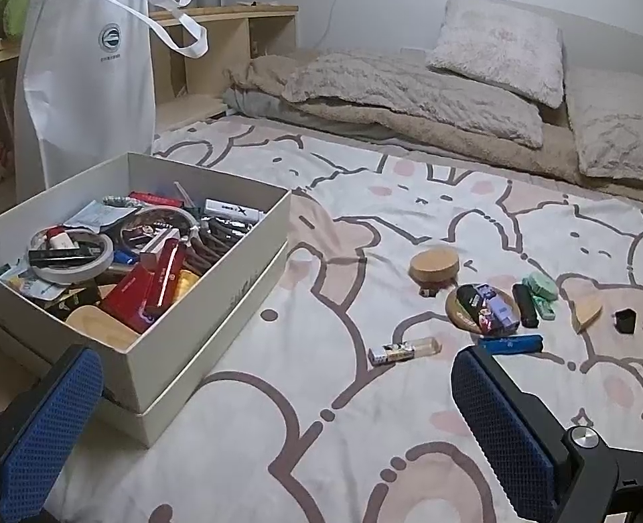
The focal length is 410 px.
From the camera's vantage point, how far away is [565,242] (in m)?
0.613

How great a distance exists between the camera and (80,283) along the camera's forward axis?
1.153 ft

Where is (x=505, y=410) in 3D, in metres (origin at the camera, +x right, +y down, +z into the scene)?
(0.043, 0.035, 0.085)

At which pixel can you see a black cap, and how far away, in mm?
(624, 320), 429 mm

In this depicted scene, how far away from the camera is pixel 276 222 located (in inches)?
18.51

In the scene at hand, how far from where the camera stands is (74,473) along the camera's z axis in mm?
265

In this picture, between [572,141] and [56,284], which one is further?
[572,141]

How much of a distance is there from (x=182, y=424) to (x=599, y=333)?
0.489m

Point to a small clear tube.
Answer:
(404, 351)

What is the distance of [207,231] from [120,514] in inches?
11.32

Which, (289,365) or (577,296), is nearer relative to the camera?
(289,365)

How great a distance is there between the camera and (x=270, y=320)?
0.460 metres

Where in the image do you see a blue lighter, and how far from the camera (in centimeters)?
[512, 344], 41.8 centimeters

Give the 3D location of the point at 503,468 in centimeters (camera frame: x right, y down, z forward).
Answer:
(4.4, 4.9, 8.3)

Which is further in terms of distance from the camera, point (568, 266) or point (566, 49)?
point (566, 49)

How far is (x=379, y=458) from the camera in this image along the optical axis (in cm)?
31.4

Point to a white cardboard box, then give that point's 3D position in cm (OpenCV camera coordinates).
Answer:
(209, 306), at (-9.7, 4.0, 34.9)

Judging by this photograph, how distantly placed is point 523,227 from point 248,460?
569 mm

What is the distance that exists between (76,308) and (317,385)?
22.9 centimetres

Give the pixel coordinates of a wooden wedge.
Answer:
[587,309]

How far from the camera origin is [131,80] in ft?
1.859

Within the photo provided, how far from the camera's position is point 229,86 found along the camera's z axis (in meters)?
1.152

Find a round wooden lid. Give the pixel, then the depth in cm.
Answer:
(435, 267), 51.8 cm
